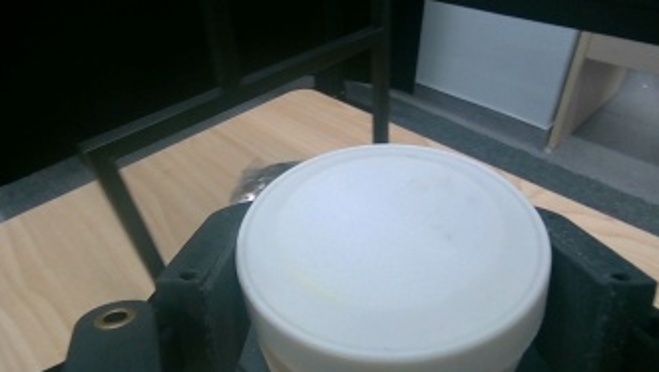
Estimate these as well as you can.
Estimate how far from the lens the surface at (403, 217) is. (in inches) Round it.
=> About 3 inches
Need depth of the surface at (588, 243) from the camera. (in inches) Round it.
=> About 3 inches
By how much does the camera's distance to the surface at (114, 227) exceed its distance to the surface at (490, 355) in inches? Round it.
=> About 12 inches
how about the surface at (552, 289), is it farther than 1.8 inches from the camera
=> Yes
Can you tell how far the surface at (253, 255) is from the camera in inches? Round it.
=> About 3 inches
Need depth of the surface at (508, 40) from the camera. (in inches) Round it.
=> About 59 inches
